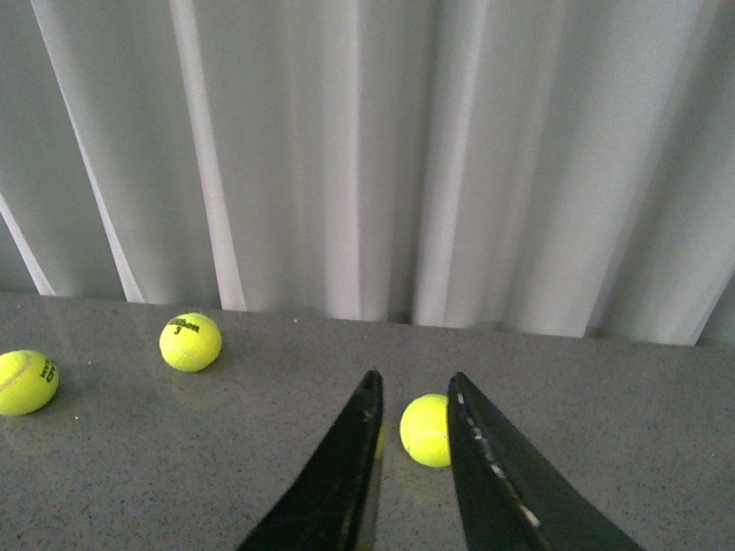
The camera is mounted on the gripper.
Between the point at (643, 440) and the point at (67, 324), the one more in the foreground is the point at (643, 440).
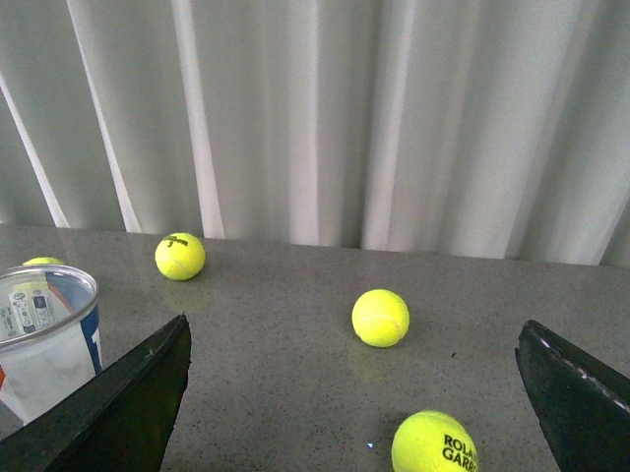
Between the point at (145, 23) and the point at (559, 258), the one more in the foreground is the point at (145, 23).
